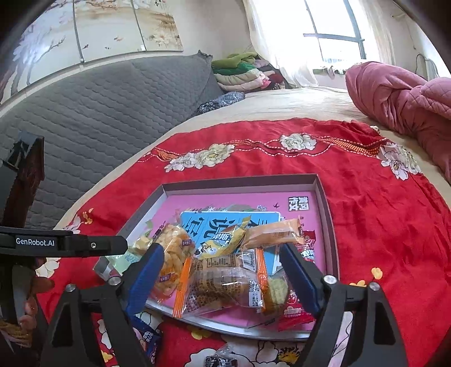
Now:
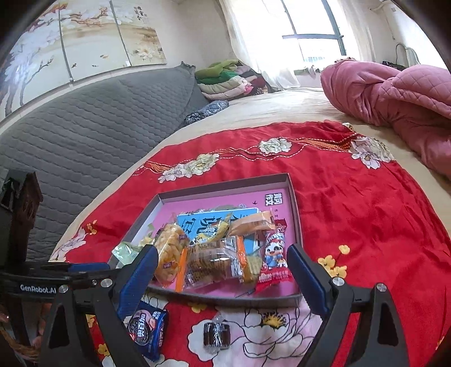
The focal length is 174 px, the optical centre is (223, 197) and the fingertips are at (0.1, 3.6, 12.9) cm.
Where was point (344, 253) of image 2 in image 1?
[377, 278]
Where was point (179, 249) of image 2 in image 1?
[180, 258]
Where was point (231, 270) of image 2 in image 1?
[249, 299]
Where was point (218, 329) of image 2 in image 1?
[224, 366]
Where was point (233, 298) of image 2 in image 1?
[245, 328]
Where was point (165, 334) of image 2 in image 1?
[157, 359]
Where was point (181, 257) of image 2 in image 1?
[184, 269]
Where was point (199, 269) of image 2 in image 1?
[205, 293]
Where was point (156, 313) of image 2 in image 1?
[147, 334]
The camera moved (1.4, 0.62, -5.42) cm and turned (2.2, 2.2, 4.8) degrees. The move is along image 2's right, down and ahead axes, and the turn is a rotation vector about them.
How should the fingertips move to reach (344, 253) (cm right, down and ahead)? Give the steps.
In image 1: (377, 278)
Lens distortion: too large to triangulate
Estimated depth ≈ 17.2 cm
Right of the camera ≈ 15.4 cm
Down from the camera ≈ 7.1 cm
From the fingertips = (right, down, depth) - fingertips = (15.4, 7.1, 17.2) - (0.1, 3.6, 12.9) = (15.3, 3.5, 4.3) cm
Between the fingers? no
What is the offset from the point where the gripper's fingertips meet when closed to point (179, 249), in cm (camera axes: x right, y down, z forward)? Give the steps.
In image 1: (180, 258)
Lens distortion: small
Without the rotation = (180, 258) rotated by (-2.2, -2.2, -4.8) degrees = (178, 270)
Parallax in y = 270 - 249 = 21 px
Pixels from centre = 270 - 197 = 73 px
Depth = (focal length * move down - pixels from centre * move ahead) / parallax = (174 * 0.62 - 73 * (-5.42)) / 21 = (107.88 - (-395.66)) / 21 = 503.54 / 21 = 24.0 cm
Right of the camera ≈ -6.5 cm
Down from the camera ≈ 7.6 cm
From the fingertips = (right, down, depth) - fingertips = (-6.5, 7.6, 24.0) - (0.1, 3.6, 12.9) = (-6.6, 4.0, 11.1) cm
Between the fingers? no
